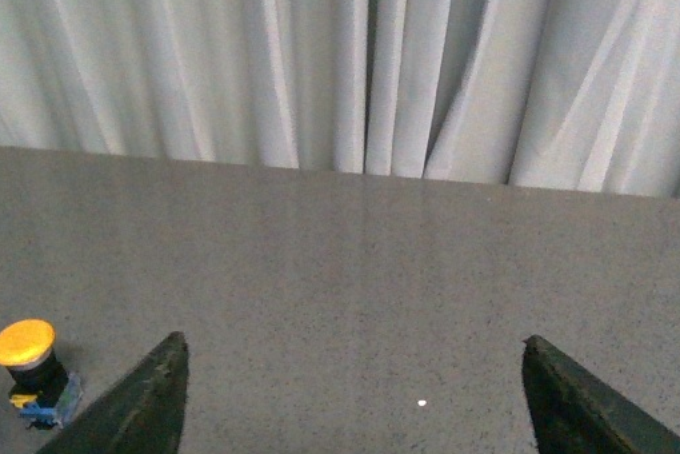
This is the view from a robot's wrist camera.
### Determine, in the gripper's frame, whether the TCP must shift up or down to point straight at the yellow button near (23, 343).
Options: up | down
down

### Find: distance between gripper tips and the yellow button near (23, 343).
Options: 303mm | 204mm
303mm

